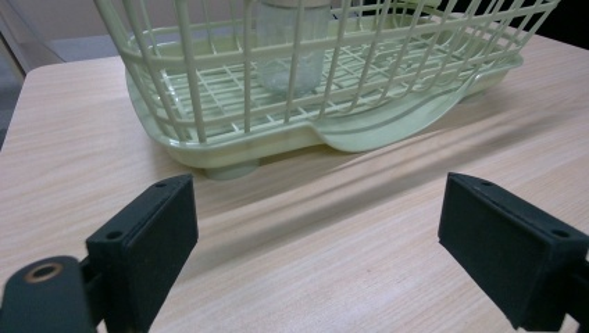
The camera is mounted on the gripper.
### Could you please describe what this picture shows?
A pale green plastic rack with a clear container inside stands on a light wood-grain table, with two black gripper fingers in the foreground.

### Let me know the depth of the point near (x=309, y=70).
~261 millimetres

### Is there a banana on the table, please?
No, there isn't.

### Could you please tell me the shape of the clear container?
It is roughly cylindrical.

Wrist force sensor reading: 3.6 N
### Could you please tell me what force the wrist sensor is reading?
3.6 N

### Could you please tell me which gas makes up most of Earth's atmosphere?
Nitrogen makes up most of Earth's atmosphere.

